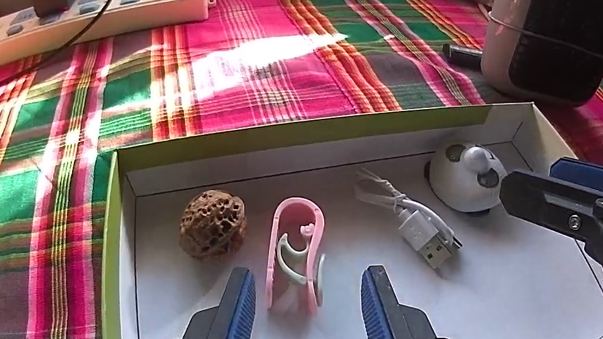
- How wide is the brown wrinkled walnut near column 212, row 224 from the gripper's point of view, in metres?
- approx. 0.027 m
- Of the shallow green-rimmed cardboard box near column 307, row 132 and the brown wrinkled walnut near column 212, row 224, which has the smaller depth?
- the brown wrinkled walnut
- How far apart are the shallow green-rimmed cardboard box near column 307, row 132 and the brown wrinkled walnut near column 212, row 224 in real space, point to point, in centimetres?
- approx. 6.4 cm
